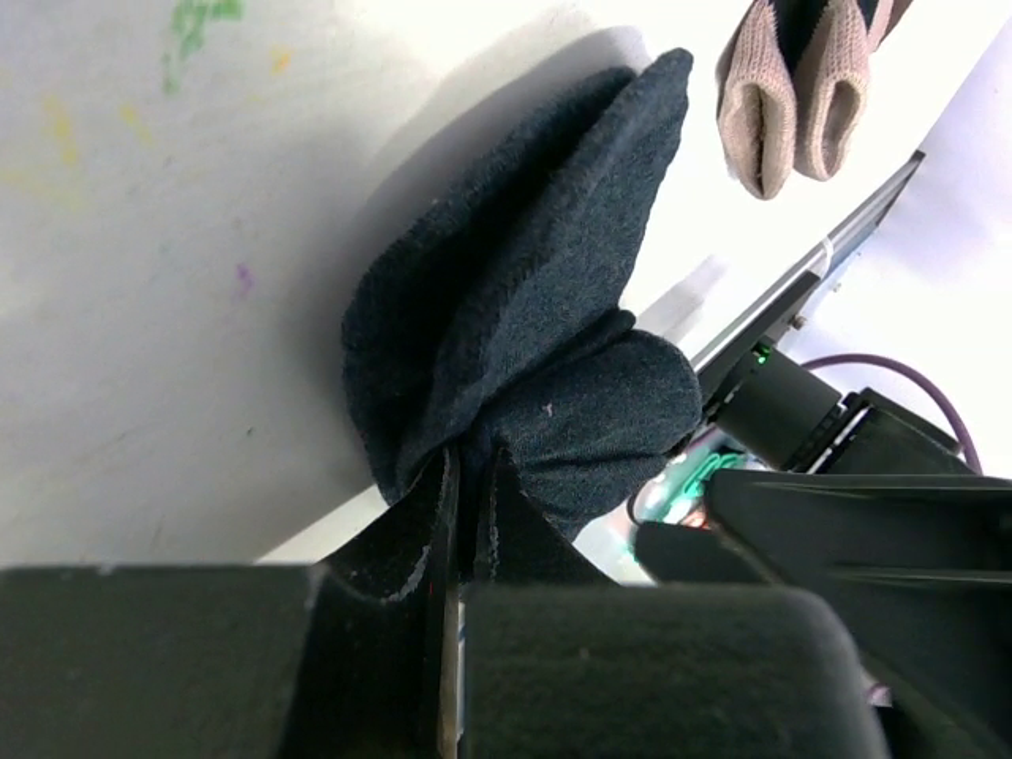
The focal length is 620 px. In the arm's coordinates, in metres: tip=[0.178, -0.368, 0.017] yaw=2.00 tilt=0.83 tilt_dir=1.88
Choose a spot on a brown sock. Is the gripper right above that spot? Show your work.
Brown sock: pixel (756, 119)
Spot straight below the gripper: (449, 431)
Gap right in the image ≈ 0.105 m
Gap up in the image ≈ 0.040 m
Image right, in the arm's axes = (cos(yaw), sin(yaw)) = (cos(2.00), sin(2.00)) = (-0.416, 0.909)
Image up, in the arm's axes = (-sin(yaw), cos(yaw)) = (-0.909, -0.416)
Move = gap right × image right + gap up × image up = 0.105 × (-0.416, 0.909) + 0.040 × (-0.909, -0.416) = (-0.080, 0.079) m
Target = tip + move = (0.178, -0.368) + (-0.080, 0.079) = (0.098, -0.289) m
Distance to move = √((-0.080)² + 0.079²) = 0.112 m
Lined up (within 0.02 m)? 0.112 ≥ 0.02, so no
